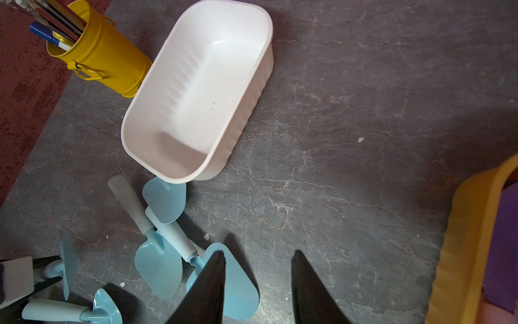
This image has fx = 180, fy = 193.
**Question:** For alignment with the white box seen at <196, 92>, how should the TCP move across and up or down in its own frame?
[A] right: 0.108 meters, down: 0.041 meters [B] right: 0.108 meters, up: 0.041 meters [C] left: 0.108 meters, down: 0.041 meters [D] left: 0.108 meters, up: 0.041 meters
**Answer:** [D]

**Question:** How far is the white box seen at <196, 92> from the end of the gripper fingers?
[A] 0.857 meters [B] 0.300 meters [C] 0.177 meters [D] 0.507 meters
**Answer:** [B]

